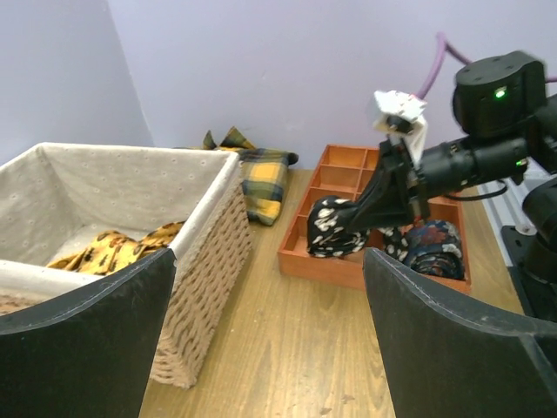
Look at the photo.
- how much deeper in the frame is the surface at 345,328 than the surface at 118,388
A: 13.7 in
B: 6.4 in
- A
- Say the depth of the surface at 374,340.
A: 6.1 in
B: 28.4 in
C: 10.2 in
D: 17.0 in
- D
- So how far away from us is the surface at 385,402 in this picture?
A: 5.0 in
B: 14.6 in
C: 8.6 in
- B
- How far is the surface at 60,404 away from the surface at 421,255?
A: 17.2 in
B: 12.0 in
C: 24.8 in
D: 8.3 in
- A
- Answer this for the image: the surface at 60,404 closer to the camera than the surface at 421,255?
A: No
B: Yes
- B
